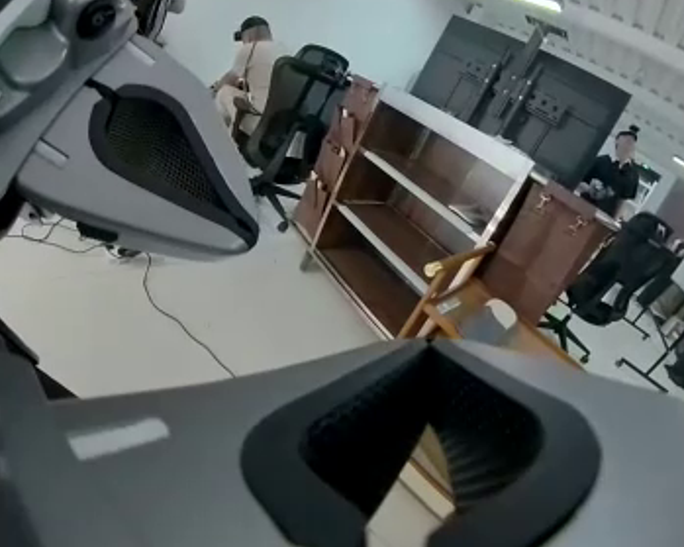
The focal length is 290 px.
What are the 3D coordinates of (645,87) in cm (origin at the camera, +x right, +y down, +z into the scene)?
(381.6, -221.4, 196.5)

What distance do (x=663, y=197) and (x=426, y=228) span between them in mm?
4741

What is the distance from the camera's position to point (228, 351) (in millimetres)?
1207

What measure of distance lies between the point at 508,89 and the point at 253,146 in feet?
4.581

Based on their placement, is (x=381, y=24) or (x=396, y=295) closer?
(x=396, y=295)

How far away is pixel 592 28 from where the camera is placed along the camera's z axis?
5.082 feet

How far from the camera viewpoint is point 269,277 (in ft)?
5.129

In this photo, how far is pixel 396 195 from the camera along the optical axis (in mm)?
1549

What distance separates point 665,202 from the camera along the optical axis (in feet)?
9.243

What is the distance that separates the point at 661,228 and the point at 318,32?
3.368 meters

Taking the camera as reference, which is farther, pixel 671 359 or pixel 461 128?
pixel 671 359

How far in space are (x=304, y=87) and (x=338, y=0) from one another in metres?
1.922

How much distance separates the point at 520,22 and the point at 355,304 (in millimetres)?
4296

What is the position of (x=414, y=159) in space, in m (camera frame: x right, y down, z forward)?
(0.359, -0.581, 1.422)

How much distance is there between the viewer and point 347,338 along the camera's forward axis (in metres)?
1.433

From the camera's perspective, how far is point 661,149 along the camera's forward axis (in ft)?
8.428

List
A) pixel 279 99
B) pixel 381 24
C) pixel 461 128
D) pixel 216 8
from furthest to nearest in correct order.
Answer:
pixel 381 24
pixel 216 8
pixel 279 99
pixel 461 128

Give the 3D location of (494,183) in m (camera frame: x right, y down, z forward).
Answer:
(0.675, -0.386, 1.158)

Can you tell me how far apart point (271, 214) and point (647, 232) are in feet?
7.661

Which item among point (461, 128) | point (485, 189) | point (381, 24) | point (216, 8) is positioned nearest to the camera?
point (461, 128)

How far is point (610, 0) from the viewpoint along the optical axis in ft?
3.760

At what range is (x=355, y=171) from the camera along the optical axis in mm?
1335

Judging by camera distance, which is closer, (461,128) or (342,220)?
(461,128)
